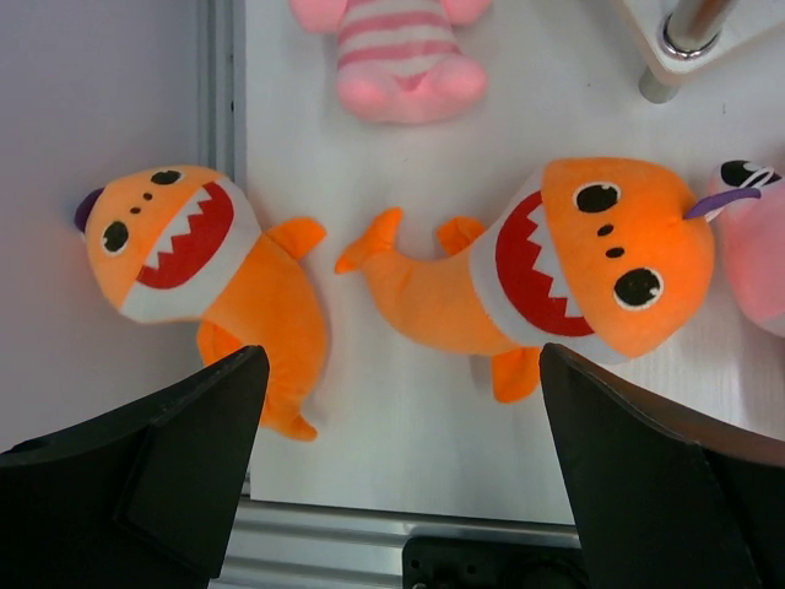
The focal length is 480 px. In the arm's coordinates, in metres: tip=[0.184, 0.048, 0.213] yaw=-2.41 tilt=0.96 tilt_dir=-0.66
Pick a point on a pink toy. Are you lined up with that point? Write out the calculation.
Pink toy: pixel (745, 189)
Going straight down, the gripper lands at: (465, 342)
Offset right in the picture ≈ 0.147 m
Offset up in the picture ≈ 0.079 m
Picture right, in the arm's axes = (cos(yaw), sin(yaw)) = (cos(-2.41), sin(-2.41)) = (-0.744, -0.668)
Picture up, in the arm's axes = (-sin(yaw), cos(yaw)) = (0.668, -0.744)
Move = offset right * picture right + offset up * picture up = 0.147 * (-0.744, -0.668) + 0.079 * (0.668, -0.744) = (-0.057, -0.157) m
New position = tip + move = (0.184, 0.048) + (-0.057, -0.157) = (0.127, -0.109) m
Length of the move = sqrt((-0.057)^2 + (-0.157)^2) = 0.167 m
Lined up (within 0.02 m)? 0.167 >= 0.02, so no
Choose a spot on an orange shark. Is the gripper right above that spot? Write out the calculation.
Orange shark: pixel (178, 248)
Going straight down, the gripper lands at: (465, 342)
Offset right in the picture ≈ -0.180 m
Offset up in the picture ≈ 0.062 m
Picture right, in the arm's axes = (cos(yaw), sin(yaw)) = (cos(-2.41), sin(-2.41)) = (-0.744, -0.668)
Picture up, in the arm's axes = (-sin(yaw), cos(yaw)) = (0.668, -0.744)
Move = offset right * picture right + offset up * picture up = -0.180 * (-0.744, -0.668) + 0.062 * (0.668, -0.744) = (0.175, 0.074) m
New position = tip + move = (0.184, 0.048) + (0.175, 0.074) = (0.359, 0.122) m
Length of the move = sqrt(0.175^2 + 0.074^2) = 0.190 m
Lined up (within 0.02 m)? 0.190 >= 0.02, so no
